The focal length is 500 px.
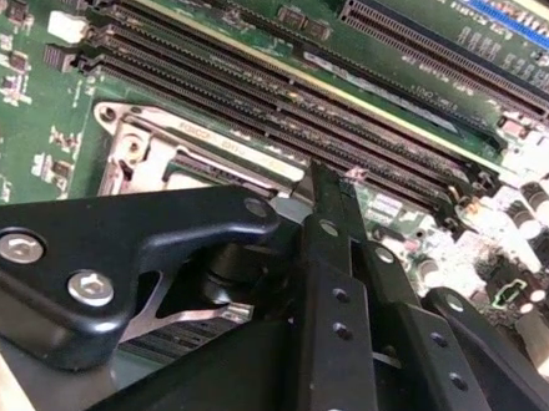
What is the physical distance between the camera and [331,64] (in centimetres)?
15.3

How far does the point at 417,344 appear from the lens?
0.285 feet

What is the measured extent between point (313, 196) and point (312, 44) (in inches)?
2.12

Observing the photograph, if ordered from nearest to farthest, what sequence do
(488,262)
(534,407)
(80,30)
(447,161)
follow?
(534,407), (80,30), (447,161), (488,262)

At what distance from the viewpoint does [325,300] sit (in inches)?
3.42

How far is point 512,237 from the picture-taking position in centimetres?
19.5

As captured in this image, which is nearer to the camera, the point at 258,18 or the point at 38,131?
the point at 258,18

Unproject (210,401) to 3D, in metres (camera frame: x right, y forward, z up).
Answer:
(-0.009, 0.066, -0.027)

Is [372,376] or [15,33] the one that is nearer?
[372,376]

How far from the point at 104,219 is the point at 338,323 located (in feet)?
0.145

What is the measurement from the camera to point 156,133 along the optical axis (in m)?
0.175

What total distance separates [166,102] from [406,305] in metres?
0.115

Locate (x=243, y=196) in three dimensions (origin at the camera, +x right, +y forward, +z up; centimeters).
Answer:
(-0.7, 11.5, 0.2)

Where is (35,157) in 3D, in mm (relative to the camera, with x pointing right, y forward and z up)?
(-90, 188, 18)

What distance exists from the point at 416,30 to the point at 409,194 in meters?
0.059

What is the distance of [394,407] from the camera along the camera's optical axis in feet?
0.259

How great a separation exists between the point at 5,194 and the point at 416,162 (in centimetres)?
15.9

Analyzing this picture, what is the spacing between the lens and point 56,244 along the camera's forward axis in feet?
0.250

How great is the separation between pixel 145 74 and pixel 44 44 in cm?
3.6

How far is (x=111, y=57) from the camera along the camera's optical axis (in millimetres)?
163

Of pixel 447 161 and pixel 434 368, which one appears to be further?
pixel 447 161

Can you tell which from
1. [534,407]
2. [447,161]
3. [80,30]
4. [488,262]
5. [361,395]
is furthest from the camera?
[488,262]

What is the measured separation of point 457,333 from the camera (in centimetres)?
10.5
